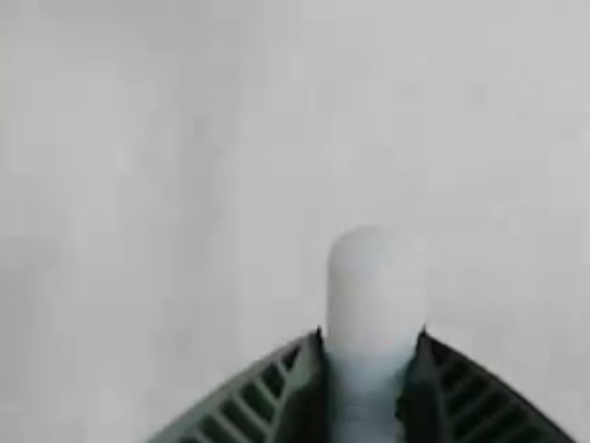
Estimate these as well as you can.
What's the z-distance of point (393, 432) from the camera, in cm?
13 cm

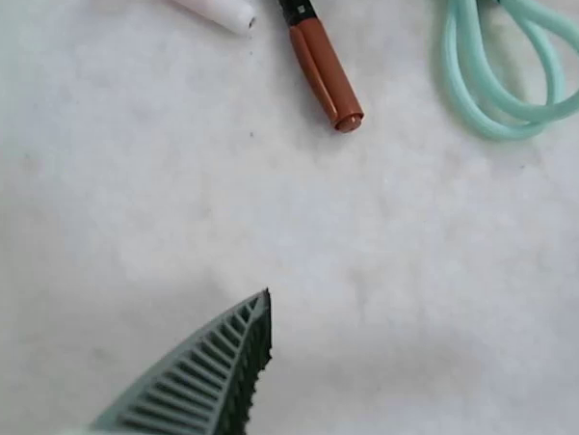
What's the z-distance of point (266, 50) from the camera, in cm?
18 cm

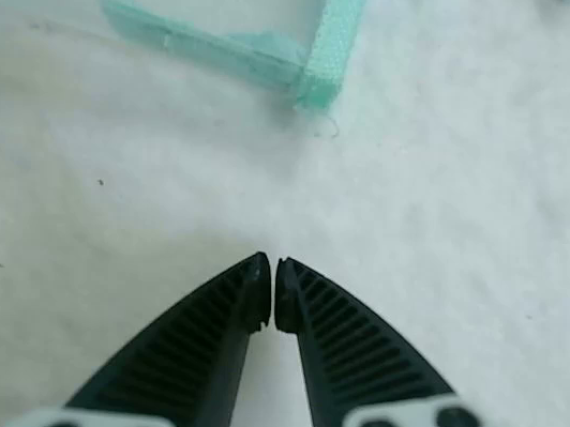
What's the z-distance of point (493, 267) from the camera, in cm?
18 cm

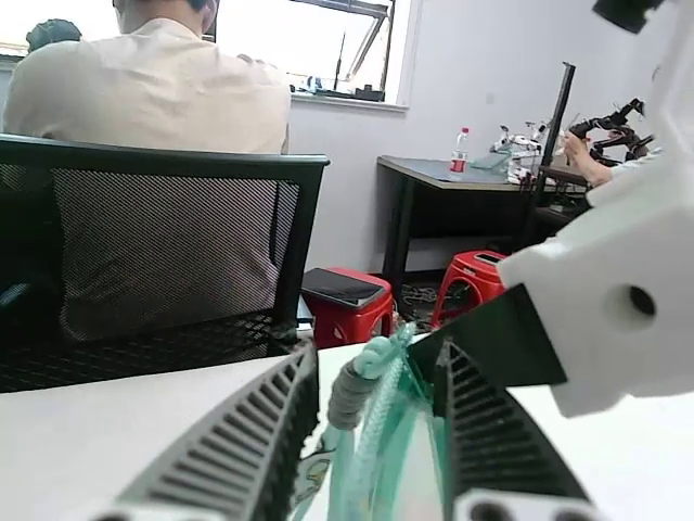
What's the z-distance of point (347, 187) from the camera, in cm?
254 cm

